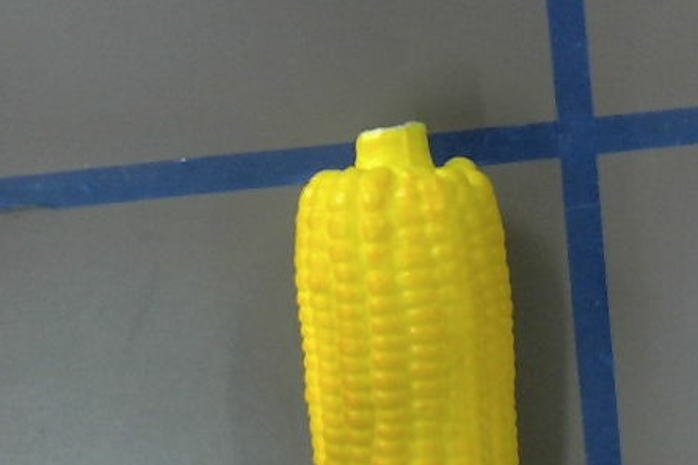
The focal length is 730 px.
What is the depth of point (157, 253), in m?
0.203
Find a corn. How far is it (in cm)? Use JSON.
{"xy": [402, 272], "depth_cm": 15.9}
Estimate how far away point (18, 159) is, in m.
0.201
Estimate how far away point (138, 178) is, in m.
0.201
